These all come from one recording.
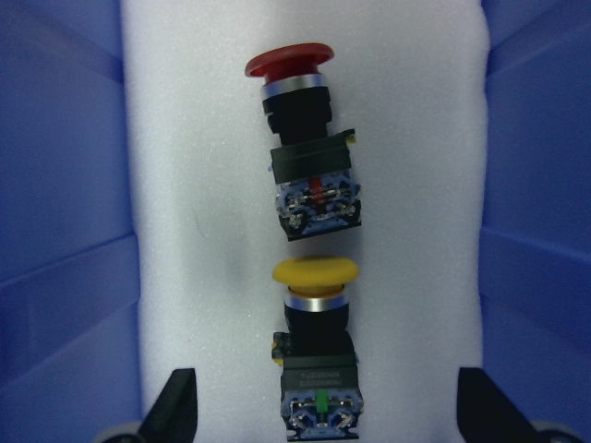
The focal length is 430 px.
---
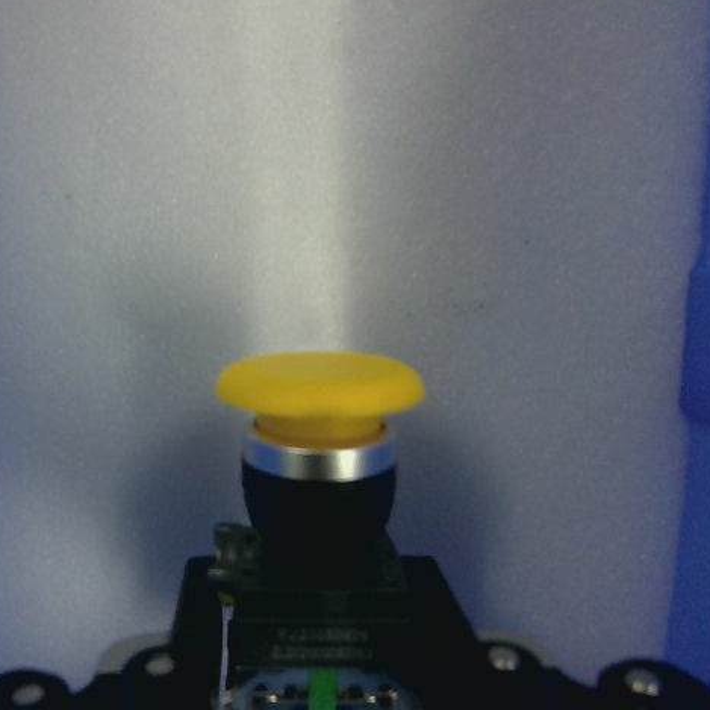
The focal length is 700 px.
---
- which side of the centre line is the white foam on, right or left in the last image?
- left
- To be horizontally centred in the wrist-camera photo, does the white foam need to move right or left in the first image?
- left
